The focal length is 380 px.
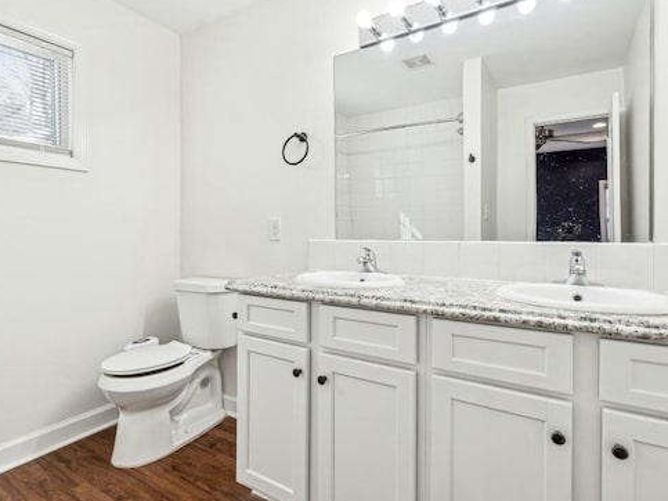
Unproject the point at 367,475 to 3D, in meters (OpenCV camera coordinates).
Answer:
(0.10, 0.70, 1.18)

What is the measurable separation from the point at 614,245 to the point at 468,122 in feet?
2.31

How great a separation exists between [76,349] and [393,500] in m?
1.84

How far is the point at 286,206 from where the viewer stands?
209cm

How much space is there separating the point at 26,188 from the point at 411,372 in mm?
2004

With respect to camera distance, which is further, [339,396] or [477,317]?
[339,396]

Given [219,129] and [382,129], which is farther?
[219,129]

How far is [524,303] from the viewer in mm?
1004

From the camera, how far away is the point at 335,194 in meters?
1.92

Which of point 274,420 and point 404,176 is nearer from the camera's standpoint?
point 274,420

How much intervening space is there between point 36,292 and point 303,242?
1360mm

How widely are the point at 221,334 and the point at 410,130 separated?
1.47 m

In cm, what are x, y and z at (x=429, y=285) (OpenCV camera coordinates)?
(36, 13, 140)

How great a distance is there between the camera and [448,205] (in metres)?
1.62

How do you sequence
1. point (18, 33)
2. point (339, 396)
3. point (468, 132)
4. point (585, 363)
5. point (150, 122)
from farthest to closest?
point (150, 122) → point (18, 33) → point (468, 132) → point (339, 396) → point (585, 363)

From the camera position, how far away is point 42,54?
1965mm

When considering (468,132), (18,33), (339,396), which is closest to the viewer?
(339,396)

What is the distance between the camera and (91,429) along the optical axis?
212cm

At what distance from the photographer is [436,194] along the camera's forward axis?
1648 millimetres

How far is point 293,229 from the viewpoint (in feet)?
6.74

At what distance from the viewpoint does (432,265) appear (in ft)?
5.33

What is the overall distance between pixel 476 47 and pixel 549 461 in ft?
4.83

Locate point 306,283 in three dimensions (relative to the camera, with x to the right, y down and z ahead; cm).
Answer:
(-10, 12, 145)
